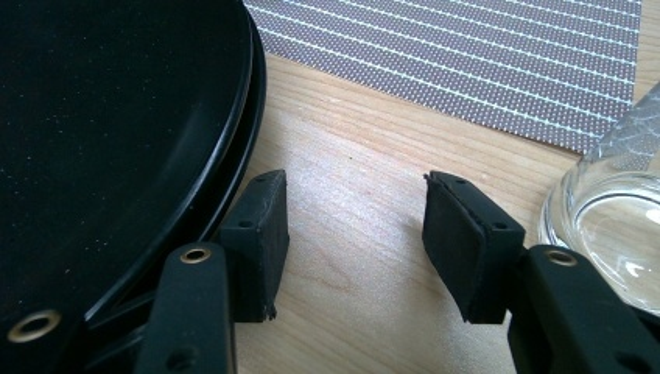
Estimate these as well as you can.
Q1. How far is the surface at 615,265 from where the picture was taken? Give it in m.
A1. ~0.102 metres

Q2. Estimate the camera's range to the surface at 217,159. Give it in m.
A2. ~0.081 metres

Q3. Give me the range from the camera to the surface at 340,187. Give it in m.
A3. ~0.119 metres

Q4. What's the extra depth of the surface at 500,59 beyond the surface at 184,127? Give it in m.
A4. ~0.055 metres

